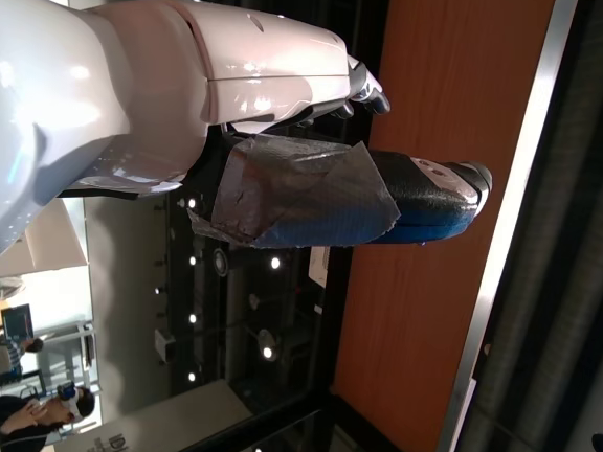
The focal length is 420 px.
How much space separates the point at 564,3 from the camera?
0.441 meters

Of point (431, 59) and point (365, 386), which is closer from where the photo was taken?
point (431, 59)

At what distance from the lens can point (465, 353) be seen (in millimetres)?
588

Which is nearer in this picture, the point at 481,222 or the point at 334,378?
the point at 481,222

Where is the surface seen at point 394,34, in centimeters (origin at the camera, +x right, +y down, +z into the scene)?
(13.9, -28.8, 61.9)

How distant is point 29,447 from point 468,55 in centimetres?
245.7

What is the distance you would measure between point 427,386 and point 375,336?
12.7cm

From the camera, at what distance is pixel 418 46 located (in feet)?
1.921

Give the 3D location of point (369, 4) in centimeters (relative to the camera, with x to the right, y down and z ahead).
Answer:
(10.3, -33.9, 63.1)

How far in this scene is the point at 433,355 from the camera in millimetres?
635

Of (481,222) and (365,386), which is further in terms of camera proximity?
(365,386)

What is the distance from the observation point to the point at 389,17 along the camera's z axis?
622 millimetres

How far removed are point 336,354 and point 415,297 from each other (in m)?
0.267

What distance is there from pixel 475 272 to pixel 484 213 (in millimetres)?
81

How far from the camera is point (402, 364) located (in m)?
0.696

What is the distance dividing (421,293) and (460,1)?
40.8cm

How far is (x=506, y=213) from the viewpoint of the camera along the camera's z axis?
1.691 ft

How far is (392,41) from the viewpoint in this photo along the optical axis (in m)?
0.624

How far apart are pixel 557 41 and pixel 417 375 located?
0.505m

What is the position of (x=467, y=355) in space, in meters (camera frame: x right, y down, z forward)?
(0.238, 0.185, 0.591)

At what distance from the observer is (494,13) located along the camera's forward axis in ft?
1.607
